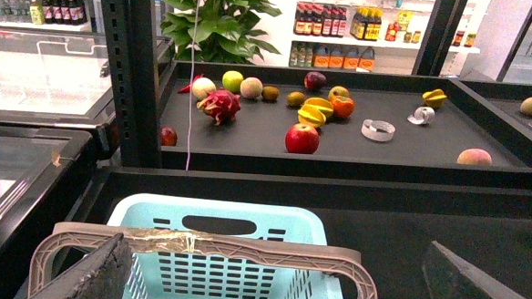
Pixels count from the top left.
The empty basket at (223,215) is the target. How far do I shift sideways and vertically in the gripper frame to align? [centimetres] The gripper should go 3 centimetres left and 24 centimetres down.
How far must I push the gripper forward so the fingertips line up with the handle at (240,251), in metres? It's 0.14 metres.
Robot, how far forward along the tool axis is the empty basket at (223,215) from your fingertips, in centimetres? 36 centimetres along the approach axis.
